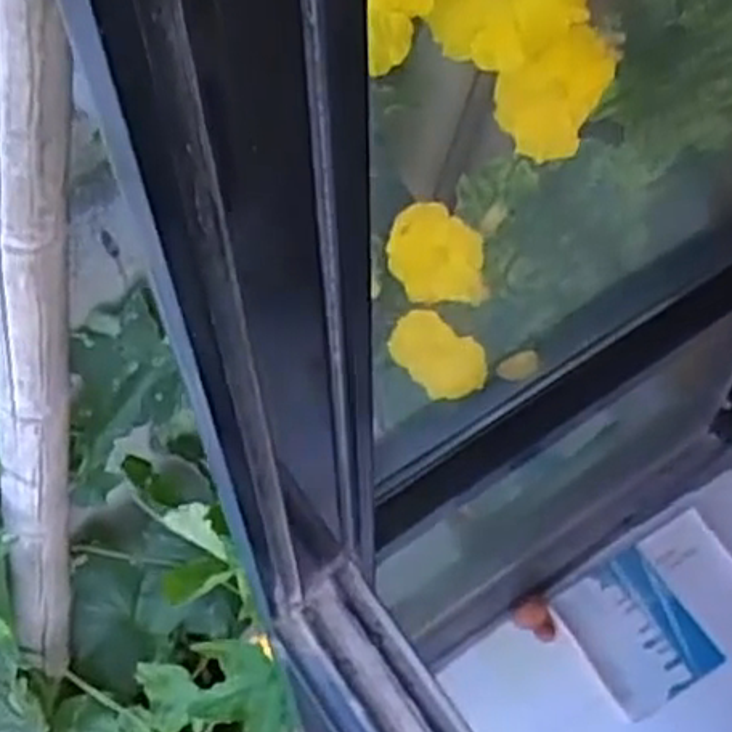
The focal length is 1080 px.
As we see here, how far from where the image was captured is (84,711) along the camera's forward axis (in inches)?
66.07

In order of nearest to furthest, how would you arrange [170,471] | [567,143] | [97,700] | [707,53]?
1. [567,143]
2. [707,53]
3. [170,471]
4. [97,700]

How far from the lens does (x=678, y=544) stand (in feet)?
4.980

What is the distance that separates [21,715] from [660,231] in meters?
1.126

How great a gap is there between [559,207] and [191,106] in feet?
2.428

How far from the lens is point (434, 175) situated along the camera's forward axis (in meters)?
1.204

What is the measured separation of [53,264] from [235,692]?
612mm

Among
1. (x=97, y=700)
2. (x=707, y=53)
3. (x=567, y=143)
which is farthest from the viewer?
(x=97, y=700)

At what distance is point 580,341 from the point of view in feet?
3.295

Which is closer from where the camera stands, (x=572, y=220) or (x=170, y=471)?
(x=572, y=220)

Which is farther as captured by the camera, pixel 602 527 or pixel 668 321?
pixel 602 527

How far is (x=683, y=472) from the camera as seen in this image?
1.612 m

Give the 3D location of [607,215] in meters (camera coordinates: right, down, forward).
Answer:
(0.237, -0.147, 1.057)

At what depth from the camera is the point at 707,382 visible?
5.349 ft

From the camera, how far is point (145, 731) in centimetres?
165.2

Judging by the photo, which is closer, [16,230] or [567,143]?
[567,143]

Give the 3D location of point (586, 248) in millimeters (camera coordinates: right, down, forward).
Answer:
(216, -115, 1055)

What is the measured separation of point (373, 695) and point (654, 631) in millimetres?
731

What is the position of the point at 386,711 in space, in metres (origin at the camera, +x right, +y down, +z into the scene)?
(0.015, 0.262, 0.815)

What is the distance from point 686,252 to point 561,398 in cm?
21.5

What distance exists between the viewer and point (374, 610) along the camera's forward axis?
0.853 meters

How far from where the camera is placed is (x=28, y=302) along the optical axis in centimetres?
98.2

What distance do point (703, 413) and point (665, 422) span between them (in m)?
0.066
